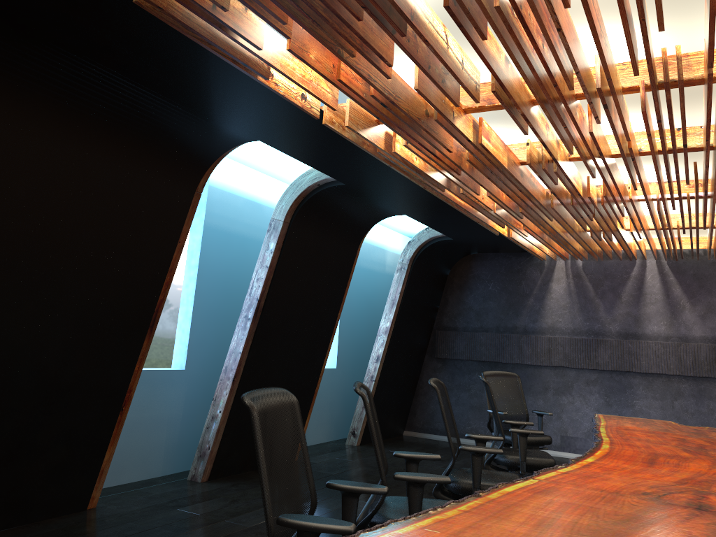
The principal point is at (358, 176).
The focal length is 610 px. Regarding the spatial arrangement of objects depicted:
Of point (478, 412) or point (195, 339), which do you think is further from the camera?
point (478, 412)

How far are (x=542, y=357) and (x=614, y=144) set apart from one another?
5.50 metres

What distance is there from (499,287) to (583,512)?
7758mm

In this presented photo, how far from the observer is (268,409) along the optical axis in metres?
2.63

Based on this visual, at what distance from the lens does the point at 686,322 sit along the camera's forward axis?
347 inches

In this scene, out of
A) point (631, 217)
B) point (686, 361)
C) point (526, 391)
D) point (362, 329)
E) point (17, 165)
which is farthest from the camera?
point (362, 329)

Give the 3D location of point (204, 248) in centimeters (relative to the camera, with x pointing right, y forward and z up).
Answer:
(-178, 712, -84)

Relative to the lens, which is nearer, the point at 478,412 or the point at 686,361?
the point at 686,361

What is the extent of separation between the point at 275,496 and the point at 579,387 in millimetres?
7972

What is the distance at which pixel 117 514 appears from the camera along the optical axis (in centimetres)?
493

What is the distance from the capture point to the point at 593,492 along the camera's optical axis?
9.83ft

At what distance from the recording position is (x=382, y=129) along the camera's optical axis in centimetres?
476

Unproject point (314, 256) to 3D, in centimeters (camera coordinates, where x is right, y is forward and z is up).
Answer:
(-50, 707, -93)

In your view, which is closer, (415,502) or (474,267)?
(415,502)

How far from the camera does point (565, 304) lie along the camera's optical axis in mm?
9649

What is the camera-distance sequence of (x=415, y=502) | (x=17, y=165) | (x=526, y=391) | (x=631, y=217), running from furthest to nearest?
(x=526, y=391) > (x=631, y=217) > (x=17, y=165) > (x=415, y=502)

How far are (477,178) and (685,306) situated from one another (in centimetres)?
532

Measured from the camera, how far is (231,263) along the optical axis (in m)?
7.52

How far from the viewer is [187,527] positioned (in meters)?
4.70

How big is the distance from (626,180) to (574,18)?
4.12 metres

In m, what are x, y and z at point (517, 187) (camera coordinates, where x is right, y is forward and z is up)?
(1.46, 5.64, -0.10)

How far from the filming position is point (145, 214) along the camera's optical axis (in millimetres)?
4931

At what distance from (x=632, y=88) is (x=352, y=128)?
1.84 metres
